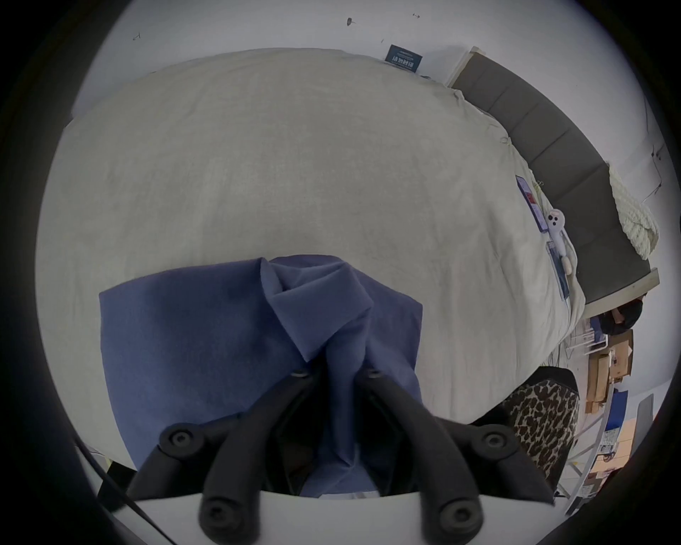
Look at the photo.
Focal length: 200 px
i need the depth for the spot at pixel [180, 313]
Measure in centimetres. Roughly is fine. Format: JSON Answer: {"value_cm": 11}
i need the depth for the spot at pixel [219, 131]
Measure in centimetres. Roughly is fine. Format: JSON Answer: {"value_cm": 18}
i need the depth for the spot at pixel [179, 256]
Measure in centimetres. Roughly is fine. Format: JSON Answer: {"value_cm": 13}
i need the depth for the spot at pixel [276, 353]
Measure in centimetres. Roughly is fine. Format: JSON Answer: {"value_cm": 12}
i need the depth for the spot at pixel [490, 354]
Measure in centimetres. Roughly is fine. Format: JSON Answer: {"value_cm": 18}
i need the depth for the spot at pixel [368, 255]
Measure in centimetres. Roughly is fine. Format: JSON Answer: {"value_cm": 18}
